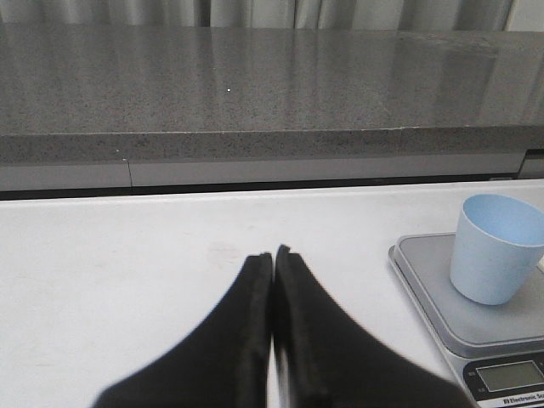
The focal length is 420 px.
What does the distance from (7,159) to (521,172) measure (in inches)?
28.98

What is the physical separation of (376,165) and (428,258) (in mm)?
206

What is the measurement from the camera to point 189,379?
0.204 ft

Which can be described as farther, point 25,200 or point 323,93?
point 323,93

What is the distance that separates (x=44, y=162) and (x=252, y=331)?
53.9 centimetres

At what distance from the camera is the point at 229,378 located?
62 mm

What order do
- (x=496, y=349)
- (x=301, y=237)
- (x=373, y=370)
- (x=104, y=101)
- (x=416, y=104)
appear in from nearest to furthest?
(x=373, y=370) → (x=496, y=349) → (x=301, y=237) → (x=104, y=101) → (x=416, y=104)

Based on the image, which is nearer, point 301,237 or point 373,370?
point 373,370

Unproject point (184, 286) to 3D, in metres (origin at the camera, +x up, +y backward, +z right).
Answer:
(-0.107, -0.442, -0.093)

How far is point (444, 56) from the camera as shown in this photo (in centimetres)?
90.0

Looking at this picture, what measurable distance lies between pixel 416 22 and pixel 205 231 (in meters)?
0.966

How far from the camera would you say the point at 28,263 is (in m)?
0.461

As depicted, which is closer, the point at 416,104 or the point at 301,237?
the point at 301,237

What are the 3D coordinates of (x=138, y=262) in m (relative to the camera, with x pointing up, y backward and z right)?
(-0.086, -0.470, -0.150)

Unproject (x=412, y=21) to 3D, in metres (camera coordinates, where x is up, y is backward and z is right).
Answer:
(0.456, -1.171, 0.390)

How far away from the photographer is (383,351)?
2.77 inches

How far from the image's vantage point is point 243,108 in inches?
24.03

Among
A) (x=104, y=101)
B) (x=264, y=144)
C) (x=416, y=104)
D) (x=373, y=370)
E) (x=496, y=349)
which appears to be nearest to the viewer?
(x=373, y=370)

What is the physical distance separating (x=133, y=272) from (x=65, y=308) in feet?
0.237

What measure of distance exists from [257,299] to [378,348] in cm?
3.1

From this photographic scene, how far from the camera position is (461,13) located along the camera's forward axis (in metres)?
1.153

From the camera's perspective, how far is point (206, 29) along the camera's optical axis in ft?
3.353

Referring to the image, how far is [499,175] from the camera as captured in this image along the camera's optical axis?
0.660 m
